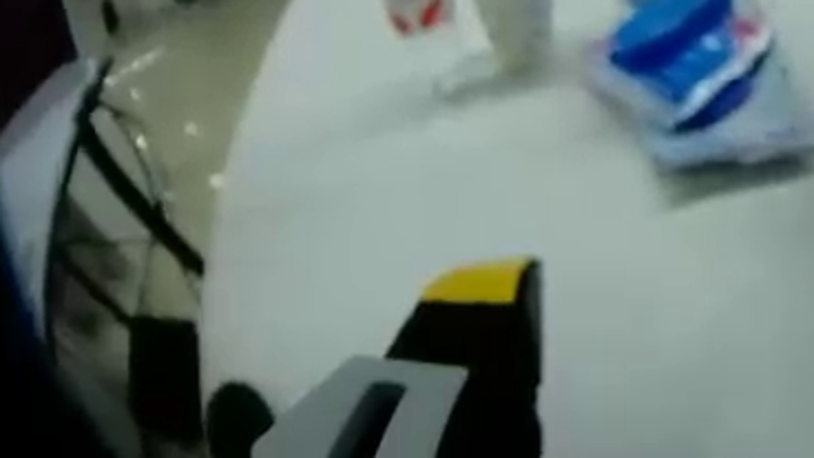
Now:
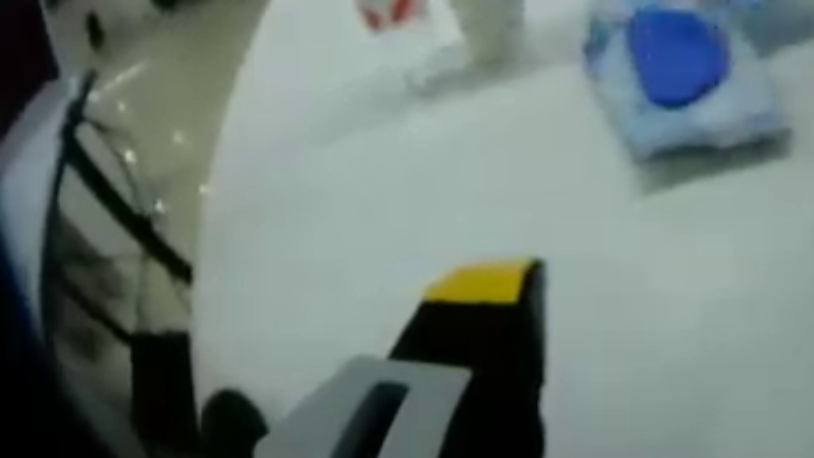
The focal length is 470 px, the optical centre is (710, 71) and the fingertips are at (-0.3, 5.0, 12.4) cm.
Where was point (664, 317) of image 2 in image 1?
[681, 328]
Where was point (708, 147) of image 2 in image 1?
[732, 163]
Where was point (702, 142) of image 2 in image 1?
[727, 158]
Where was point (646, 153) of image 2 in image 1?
[671, 167]
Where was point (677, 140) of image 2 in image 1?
[703, 155]
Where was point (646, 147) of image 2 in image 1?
[672, 160]
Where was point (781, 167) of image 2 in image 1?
[803, 184]
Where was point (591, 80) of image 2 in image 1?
[617, 92]
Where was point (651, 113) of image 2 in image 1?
[677, 127]
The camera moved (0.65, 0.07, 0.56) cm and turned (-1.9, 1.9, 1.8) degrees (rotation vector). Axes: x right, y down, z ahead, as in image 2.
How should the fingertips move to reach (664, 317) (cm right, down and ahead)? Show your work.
Match in image 1: (681, 328)
Lens distortion: too large to triangulate
Depth by eye ≈ 21.4 cm
Right of the camera ≈ -2.3 cm
Down from the camera ≈ 12.4 cm
From the fingertips = (right, down, depth) - fingertips = (-2.3, 12.4, 21.4) - (-0.3, 5.0, 12.4) = (-2.0, 7.4, 9.0) cm
Is that point where the fingertips would close? no
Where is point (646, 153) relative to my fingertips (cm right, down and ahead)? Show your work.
Match in image 1: (671, 167)
Lens distortion: small
Without the rotation = (671, 167) rotated by (1.9, -1.9, -1.8) degrees = (658, 153)
Disparity in x = 658 - 646 = 12 px
Pixels from centre = 658 - 710 = -52 px
Depth = (focal length · move right - pixels from centre · move ahead) / disparity = (470 · 0.65 - (-52) · 0.56) / 12 = (305.5 - (-29.12)) / 12 = 334.62 / 12 = 27.9 cm
Right of the camera = (x - centre x) · depth / focal length = (646 - 710) · 27.9 / 470 = -3.8 cm
Down from the camera = (y - centre y) · depth / focal length = (153 - 71) · 27.9 / 470 = 4.9 cm
From the fingertips = (right, down, depth) - fingertips = (-3.8, 4.9, 27.9) - (-0.3, 5.0, 12.4) = (-3.5, -0.1, 15.5) cm
Is that point where the fingertips would close? no
